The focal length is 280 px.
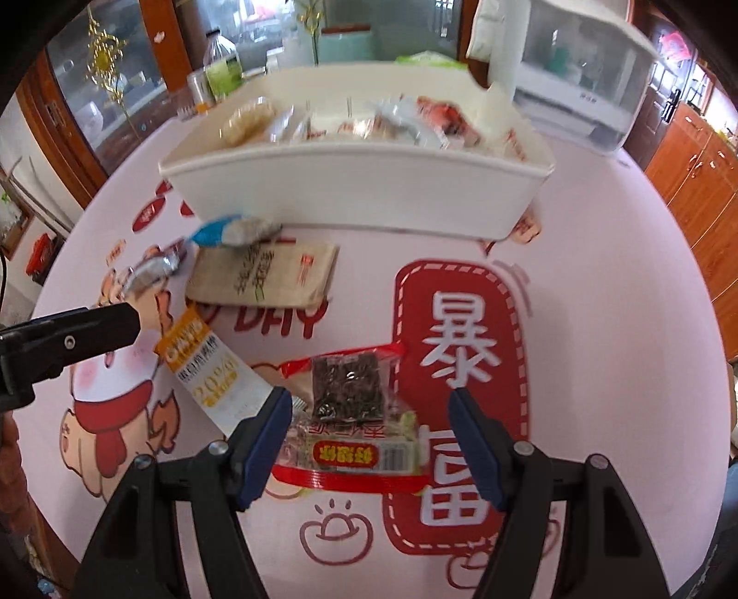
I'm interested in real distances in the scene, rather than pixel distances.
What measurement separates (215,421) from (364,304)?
0.124 meters

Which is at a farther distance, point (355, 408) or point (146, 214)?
point (146, 214)

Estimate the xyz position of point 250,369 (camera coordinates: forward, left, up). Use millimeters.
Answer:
(157, 72, -32)

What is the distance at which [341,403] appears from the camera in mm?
141

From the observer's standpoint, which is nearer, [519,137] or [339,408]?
[339,408]

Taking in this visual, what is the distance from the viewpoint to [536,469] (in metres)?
0.061

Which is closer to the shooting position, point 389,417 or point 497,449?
point 497,449

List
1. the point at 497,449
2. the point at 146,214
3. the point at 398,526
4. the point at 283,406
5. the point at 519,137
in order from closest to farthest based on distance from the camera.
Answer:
the point at 497,449 → the point at 283,406 → the point at 398,526 → the point at 519,137 → the point at 146,214

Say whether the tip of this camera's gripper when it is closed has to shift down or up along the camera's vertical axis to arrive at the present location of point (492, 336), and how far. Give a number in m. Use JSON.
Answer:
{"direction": "up", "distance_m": 0.024}

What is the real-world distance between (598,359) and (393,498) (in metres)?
0.185

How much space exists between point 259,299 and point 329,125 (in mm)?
277

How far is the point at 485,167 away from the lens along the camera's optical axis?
0.471ft

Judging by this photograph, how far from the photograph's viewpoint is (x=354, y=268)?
0.207 m

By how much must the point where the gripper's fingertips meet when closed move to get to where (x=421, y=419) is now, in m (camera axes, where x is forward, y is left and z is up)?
(0.030, -0.030, -0.025)

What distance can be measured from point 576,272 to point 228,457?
0.278 m

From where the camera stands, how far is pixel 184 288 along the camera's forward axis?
20.8cm

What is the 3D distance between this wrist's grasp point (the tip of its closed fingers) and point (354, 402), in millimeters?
18

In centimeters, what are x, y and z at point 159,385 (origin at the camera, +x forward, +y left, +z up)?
(17.0, 16.4, -5.4)

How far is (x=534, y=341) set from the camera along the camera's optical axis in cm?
17.7

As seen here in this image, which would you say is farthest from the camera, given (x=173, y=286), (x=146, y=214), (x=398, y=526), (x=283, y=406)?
(x=146, y=214)

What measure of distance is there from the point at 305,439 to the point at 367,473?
0.036 metres

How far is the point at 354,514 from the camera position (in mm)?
135

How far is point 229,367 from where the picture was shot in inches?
6.20

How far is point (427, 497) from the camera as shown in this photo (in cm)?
13.8

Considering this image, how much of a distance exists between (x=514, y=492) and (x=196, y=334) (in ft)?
0.644

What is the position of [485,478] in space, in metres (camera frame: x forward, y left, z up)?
(0.073, -0.036, -0.051)

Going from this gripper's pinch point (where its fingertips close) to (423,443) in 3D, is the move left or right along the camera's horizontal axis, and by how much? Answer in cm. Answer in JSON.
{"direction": "right", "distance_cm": 3.0}
